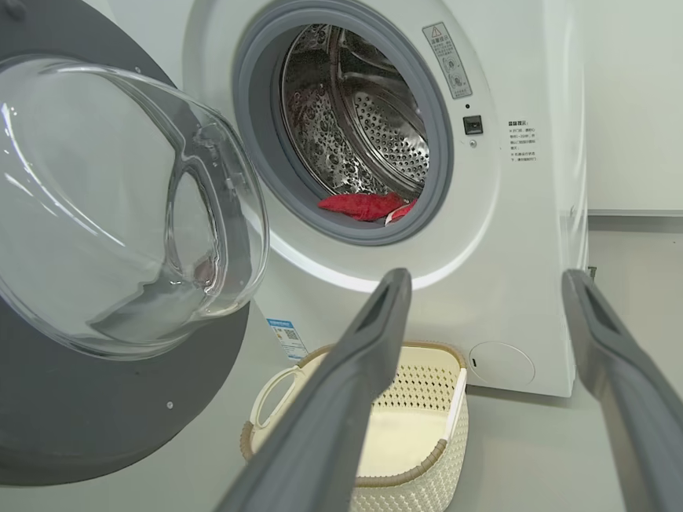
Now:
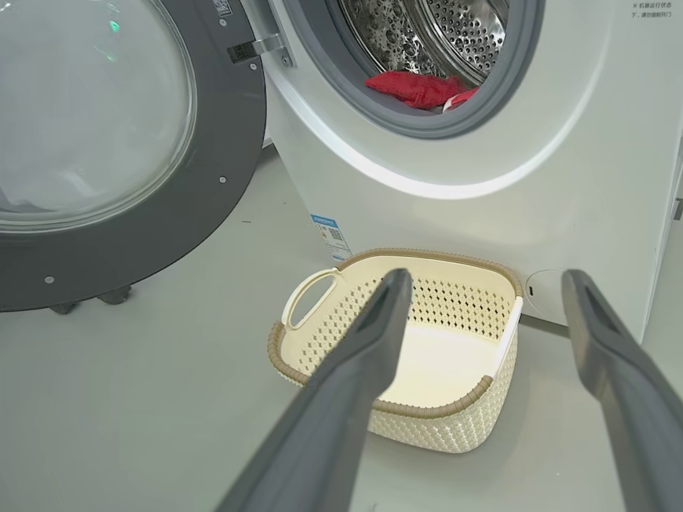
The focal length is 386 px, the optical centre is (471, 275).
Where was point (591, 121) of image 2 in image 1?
[498, 228]
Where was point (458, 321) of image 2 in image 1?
[414, 398]
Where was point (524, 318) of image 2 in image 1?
[470, 388]
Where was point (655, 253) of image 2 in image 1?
[564, 319]
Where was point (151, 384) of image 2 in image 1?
[107, 503]
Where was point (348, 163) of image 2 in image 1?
[304, 269]
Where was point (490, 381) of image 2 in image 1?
[445, 443]
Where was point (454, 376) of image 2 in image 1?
[414, 450]
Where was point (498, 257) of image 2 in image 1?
[442, 336]
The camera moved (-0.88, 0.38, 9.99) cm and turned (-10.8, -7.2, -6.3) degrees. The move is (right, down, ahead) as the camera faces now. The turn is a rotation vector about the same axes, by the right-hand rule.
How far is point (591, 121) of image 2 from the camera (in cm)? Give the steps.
In image 1: (498, 228)
Lens distortion: small
Without the rotation = (498, 228) rotated by (10.8, 7.2, 6.3) degrees = (559, 156)
Disparity in y = 156 - 121 = 35 px
Pixels from centre = 156 - 275 = -119 px
Depth = (focal length × move down - pixels from centre × move ahead) / disparity = (386 × 0.38 - (-119) × 9.99) / 35 = (146.68 - (-1188.81)) / 35 = 1335.49 / 35 = 38.2 cm
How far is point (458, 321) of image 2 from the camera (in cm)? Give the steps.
In image 1: (414, 398)
Lens distortion: small
Without the rotation = (414, 398) rotated by (10.8, 7.2, 6.3) degrees = (456, 317)
Disparity in y = 317 - 321 = -4 px, too small to triangulate
Estimated depth ≈ 63.6 cm
